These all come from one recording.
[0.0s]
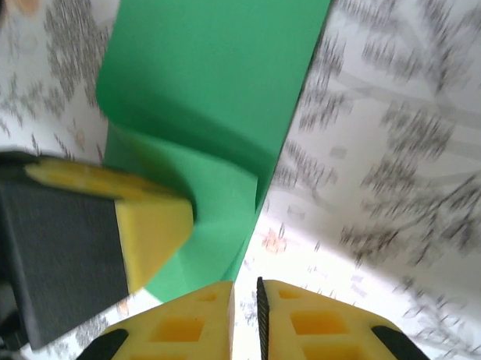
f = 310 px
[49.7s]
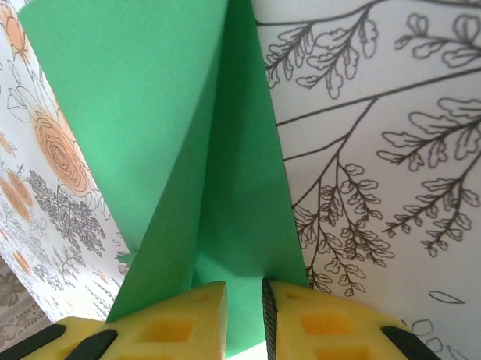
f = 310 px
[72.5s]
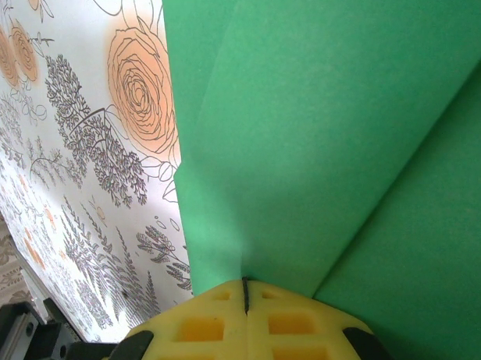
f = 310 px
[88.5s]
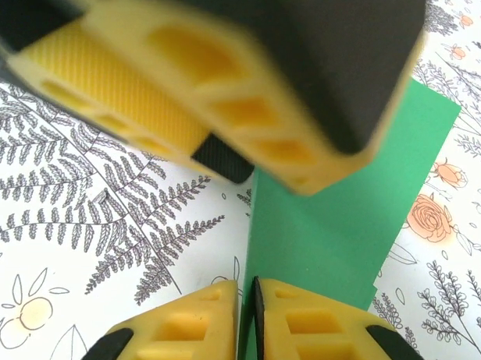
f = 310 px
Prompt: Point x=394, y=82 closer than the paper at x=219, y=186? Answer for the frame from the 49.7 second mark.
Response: yes

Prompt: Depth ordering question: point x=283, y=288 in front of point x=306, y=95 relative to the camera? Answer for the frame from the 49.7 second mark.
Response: no

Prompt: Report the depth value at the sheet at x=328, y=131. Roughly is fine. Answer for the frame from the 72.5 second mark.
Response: about 6 centimetres

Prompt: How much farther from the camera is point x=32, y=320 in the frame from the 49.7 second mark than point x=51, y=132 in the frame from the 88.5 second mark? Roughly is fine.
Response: 45 centimetres

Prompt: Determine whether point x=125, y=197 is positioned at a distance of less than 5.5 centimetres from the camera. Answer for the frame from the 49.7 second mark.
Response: no

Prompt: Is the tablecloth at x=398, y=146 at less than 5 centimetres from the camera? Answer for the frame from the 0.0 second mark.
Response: no

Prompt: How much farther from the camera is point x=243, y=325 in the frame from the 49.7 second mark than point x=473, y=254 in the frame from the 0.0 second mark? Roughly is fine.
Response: 2 centimetres

